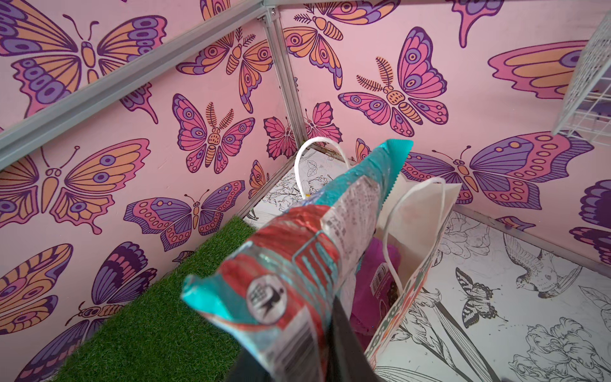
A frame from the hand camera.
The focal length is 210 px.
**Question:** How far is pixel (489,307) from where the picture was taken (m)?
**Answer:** 0.378 m

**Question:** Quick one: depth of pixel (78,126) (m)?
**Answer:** 0.353 m

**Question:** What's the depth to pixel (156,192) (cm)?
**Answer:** 48.2 cm

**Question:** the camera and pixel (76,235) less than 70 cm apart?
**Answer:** Yep

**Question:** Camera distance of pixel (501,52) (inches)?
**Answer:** 12.1 in

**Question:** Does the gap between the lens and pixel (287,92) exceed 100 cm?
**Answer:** Nope

